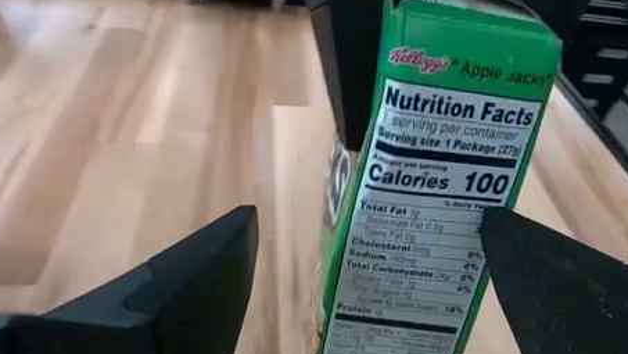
The green cereal box at (469, 50) is located 0.046 m from the end effector's fingertips.
